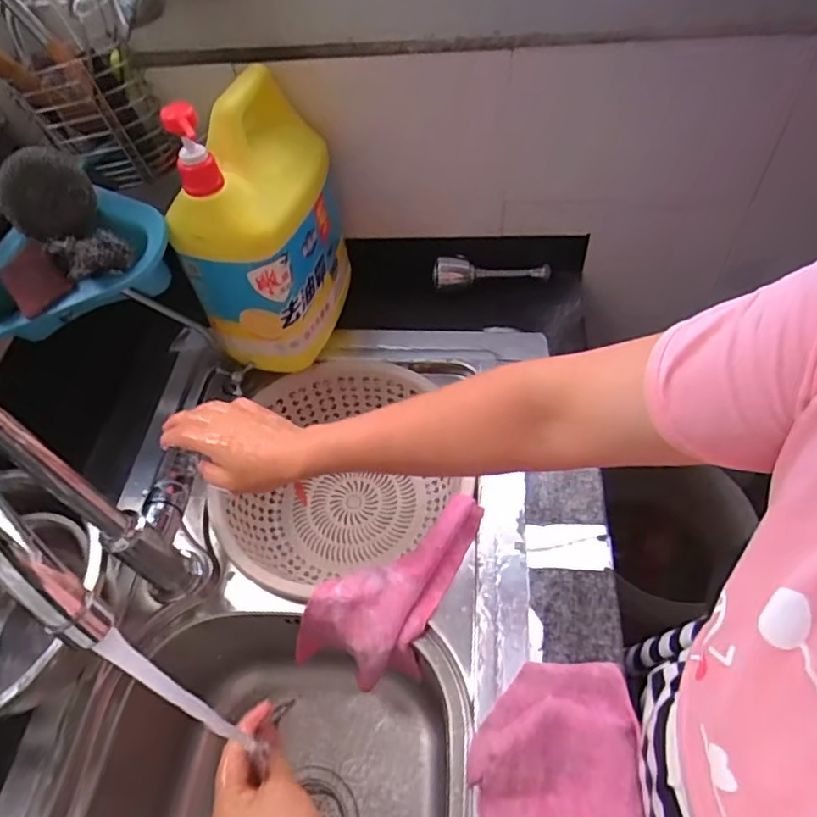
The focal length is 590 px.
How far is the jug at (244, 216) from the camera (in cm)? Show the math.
Endpoints: (242, 71), (302, 370)
Physical span ≈ 33.6 cm
Apparent span = √((302 - 242)² + (370 - 71)²) = 305 px
Depth = focal length · physical span / apparent span = 590 · 33.6 / 305 = 65.0 cm
